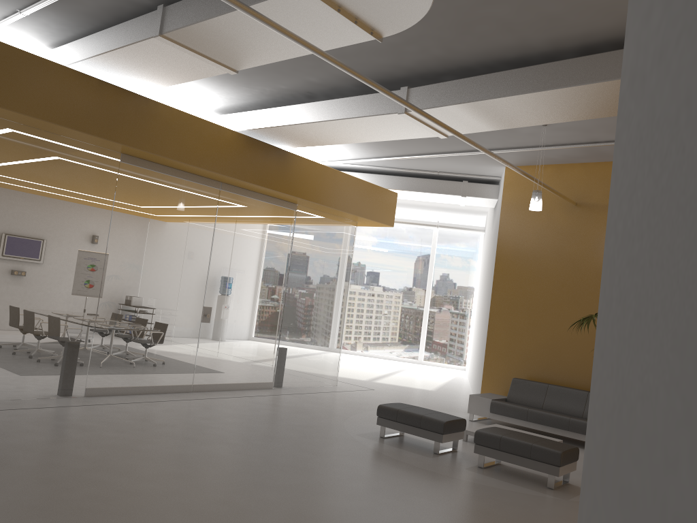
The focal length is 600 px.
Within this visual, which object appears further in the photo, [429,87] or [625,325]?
[429,87]

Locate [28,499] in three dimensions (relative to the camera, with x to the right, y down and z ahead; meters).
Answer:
(-2.27, 1.69, 4.29)

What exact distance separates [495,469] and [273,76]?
5604 mm

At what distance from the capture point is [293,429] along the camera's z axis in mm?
7591

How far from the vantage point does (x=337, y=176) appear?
10.8m

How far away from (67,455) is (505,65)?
5939 mm

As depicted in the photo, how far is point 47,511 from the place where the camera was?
412 centimetres

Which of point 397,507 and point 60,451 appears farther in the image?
point 60,451

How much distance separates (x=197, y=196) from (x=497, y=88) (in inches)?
189

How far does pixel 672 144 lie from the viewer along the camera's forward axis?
2207 mm

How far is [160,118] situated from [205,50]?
1977mm

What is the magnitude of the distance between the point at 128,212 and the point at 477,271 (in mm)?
12317

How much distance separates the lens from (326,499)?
5095 millimetres

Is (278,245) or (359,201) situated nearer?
(278,245)

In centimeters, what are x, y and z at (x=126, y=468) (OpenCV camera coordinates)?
(-194, 180, 526)

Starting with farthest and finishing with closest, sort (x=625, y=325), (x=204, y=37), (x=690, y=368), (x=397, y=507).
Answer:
(x=204, y=37), (x=397, y=507), (x=625, y=325), (x=690, y=368)

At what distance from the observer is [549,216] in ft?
34.4

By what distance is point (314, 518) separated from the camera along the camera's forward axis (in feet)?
15.2

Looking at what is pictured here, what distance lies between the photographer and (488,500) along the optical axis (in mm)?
5654

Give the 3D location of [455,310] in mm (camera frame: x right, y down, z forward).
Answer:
(3351, 1531, 18990)

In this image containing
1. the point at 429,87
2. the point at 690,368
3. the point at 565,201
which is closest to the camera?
the point at 690,368

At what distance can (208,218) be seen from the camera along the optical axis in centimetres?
934

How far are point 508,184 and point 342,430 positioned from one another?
5649mm
